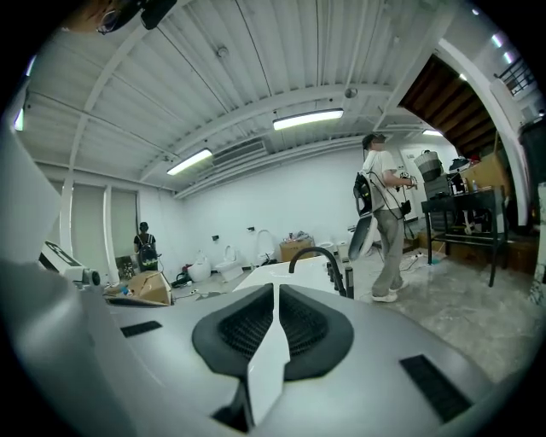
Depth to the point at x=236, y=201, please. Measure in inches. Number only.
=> 195.1
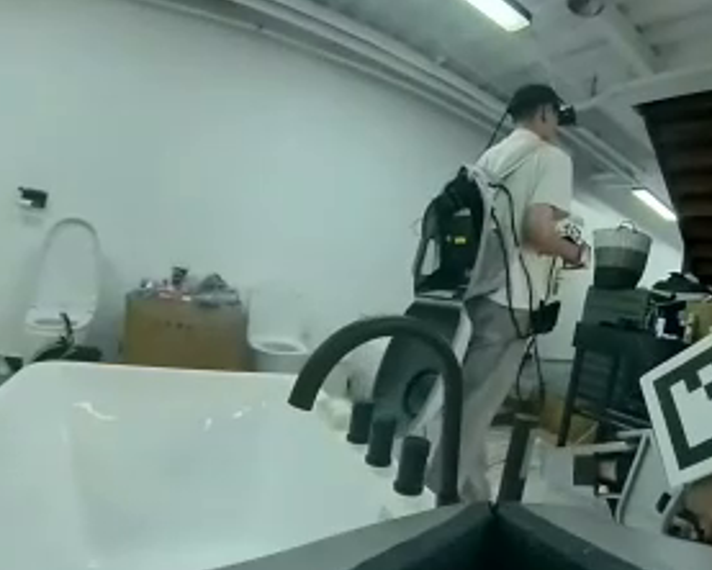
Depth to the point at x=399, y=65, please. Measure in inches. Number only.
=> 156.1
